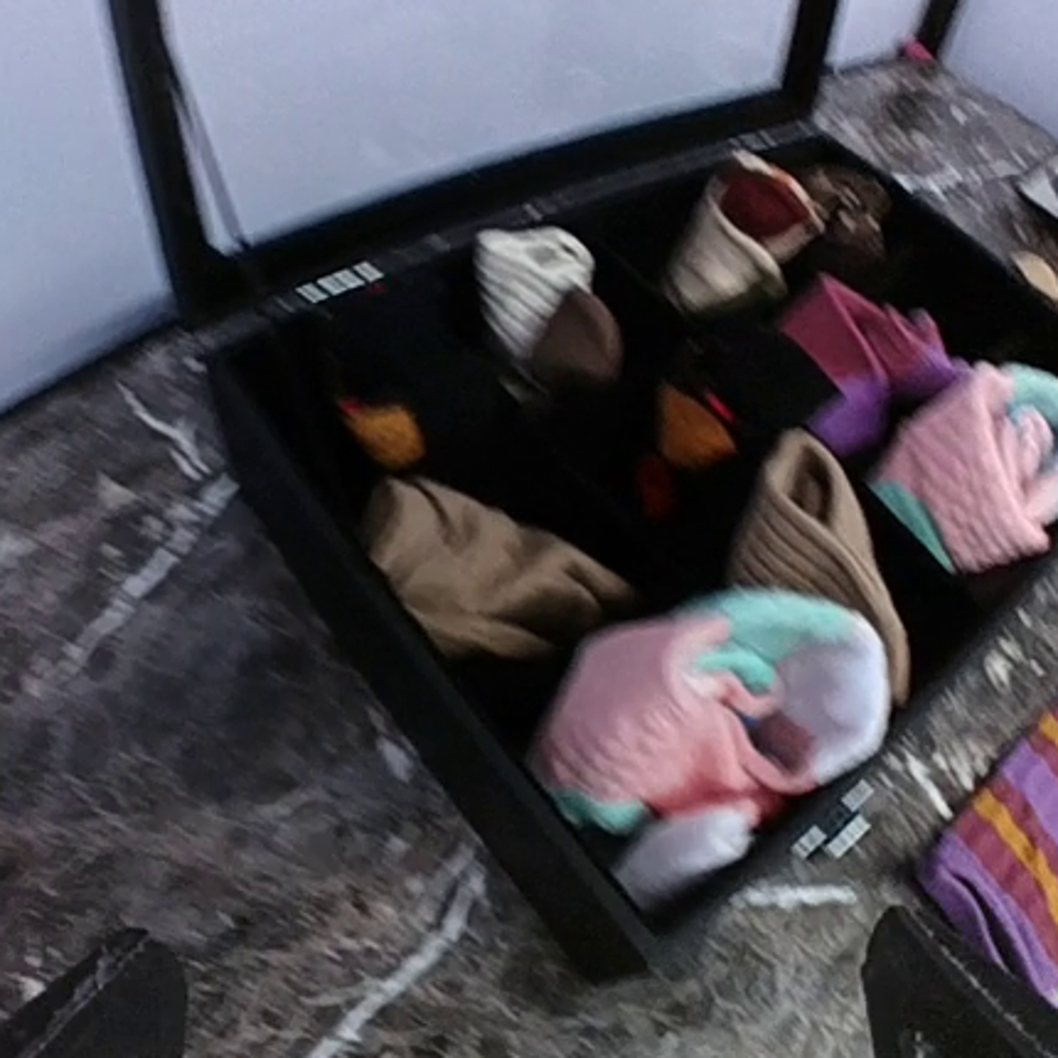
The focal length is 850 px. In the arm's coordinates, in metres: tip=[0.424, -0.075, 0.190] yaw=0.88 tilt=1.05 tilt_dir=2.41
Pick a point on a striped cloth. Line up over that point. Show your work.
Striped cloth: at (1029, 872)
Where the gripper would land: (485, 1034)
Error right in the picture ≈ 0.206 m
Error up in the picture ≈ 0.038 m
Picture right, in the arm's axes = (cos(yaw), sin(yaw)) = (cos(0.88), sin(0.88)) = (0.637, 0.771)
Picture up, in the arm's axes = (-sin(yaw), cos(yaw)) = (-0.771, 0.637)
Move = error right × picture right + error up × picture up = 0.206 × (0.637, 0.771) + 0.038 × (-0.771, 0.637) = (0.102, 0.183) m
New position = tip + move = (0.424, -0.075) + (0.102, 0.183) = (0.526, 0.108) m
Distance to move = √(0.102² + 0.183²) = 0.210 m
Lined up before the move (within 0.02 m)? 0.210 ≥ 0.02, so no
